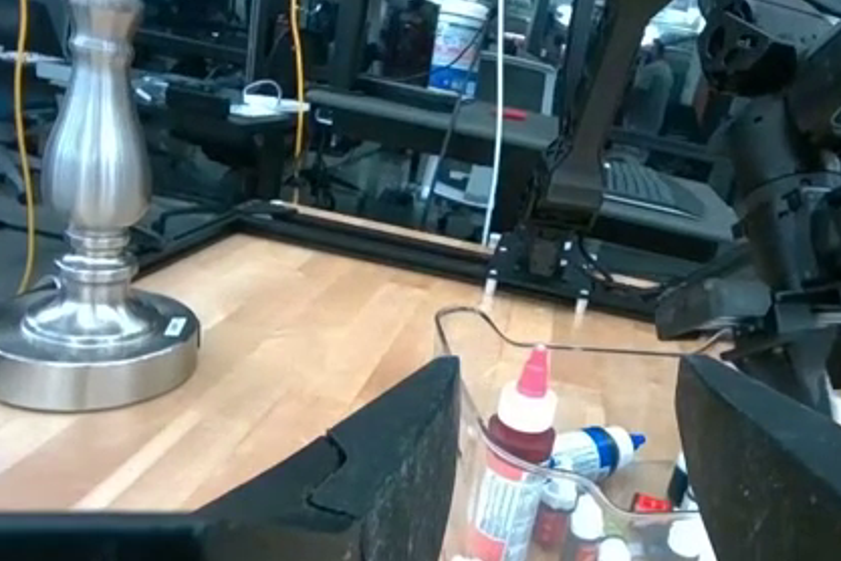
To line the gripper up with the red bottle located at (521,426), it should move 0.01 metres to the left and 0.12 metres down.
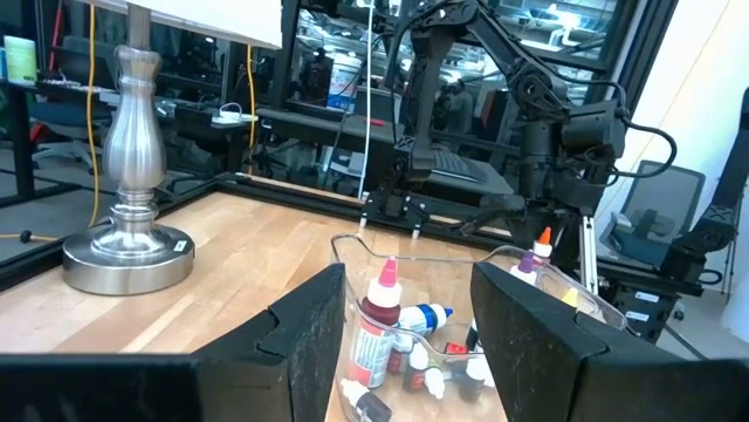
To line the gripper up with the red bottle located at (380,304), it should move 0.01 metres to the left and 0.12 metres down.
